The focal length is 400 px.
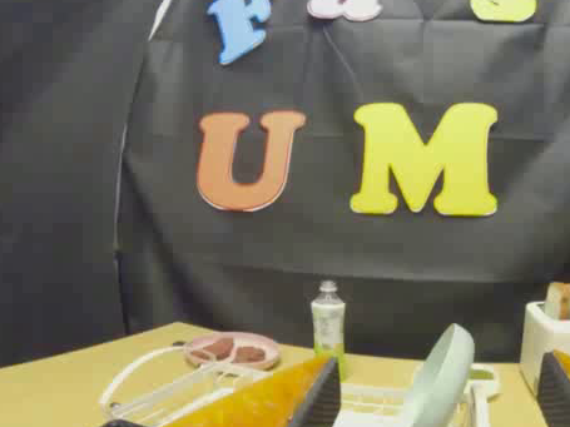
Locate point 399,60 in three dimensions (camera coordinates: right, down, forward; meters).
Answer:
(0.258, -0.438, 0.913)

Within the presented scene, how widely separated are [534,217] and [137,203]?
1074mm

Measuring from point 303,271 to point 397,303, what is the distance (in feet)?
0.78

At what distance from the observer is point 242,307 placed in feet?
3.35

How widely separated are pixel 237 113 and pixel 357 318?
679 mm

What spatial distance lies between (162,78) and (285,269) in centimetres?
77.3

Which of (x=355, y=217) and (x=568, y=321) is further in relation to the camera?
(x=355, y=217)

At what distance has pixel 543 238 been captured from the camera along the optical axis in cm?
76.0

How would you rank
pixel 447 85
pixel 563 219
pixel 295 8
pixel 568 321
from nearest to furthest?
pixel 568 321 → pixel 563 219 → pixel 447 85 → pixel 295 8

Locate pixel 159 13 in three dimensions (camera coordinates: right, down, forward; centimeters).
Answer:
(-52.6, -76.4, 121.3)

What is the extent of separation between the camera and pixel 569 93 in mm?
739

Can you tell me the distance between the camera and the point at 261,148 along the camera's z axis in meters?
1.03

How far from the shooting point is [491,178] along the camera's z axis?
2.667ft

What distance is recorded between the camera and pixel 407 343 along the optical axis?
0.86 m

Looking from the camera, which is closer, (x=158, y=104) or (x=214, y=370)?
(x=214, y=370)

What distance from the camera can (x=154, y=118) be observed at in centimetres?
117.0

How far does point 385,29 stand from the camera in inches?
36.74

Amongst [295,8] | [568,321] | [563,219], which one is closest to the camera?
[568,321]

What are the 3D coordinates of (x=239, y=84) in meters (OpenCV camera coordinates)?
(-0.151, -0.402, 1.088)

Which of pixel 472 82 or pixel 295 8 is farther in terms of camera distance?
pixel 295 8

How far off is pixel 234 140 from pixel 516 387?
92.2 centimetres

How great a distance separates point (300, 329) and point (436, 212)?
0.47 metres

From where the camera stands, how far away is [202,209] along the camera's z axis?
3.546 feet
